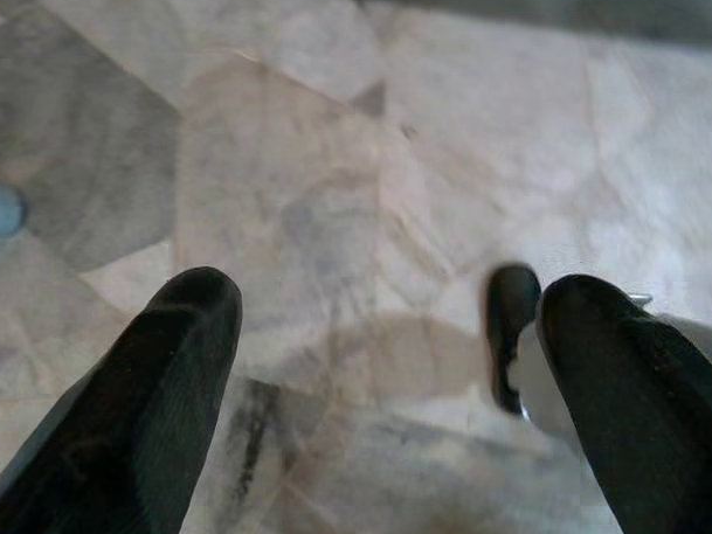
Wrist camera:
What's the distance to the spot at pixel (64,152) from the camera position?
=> Approximately 81.9cm
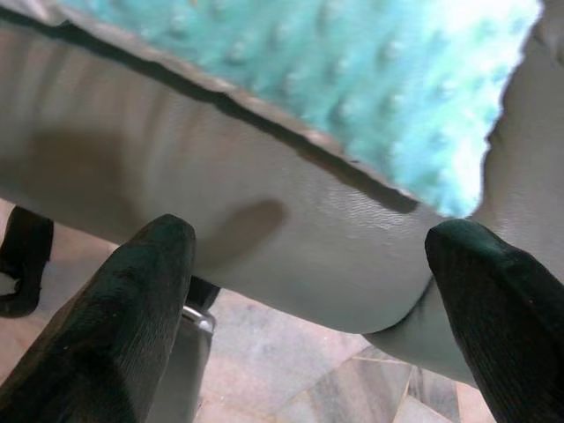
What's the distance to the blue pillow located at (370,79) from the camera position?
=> Approximately 14.0cm
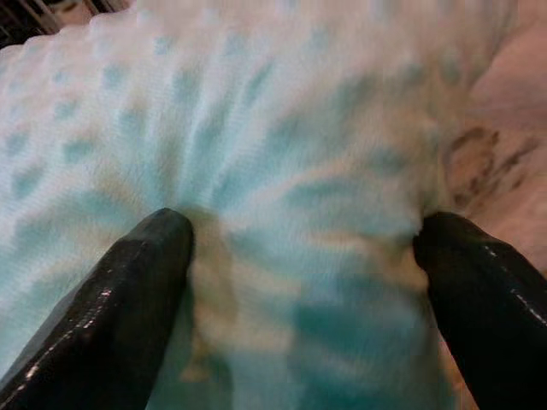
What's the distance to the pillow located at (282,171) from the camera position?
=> Approximately 9.0cm
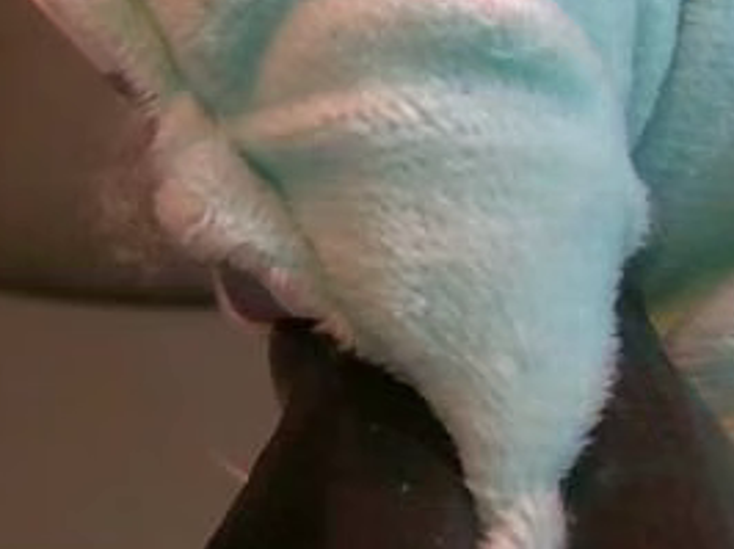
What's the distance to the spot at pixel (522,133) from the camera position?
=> Approximately 6.9cm
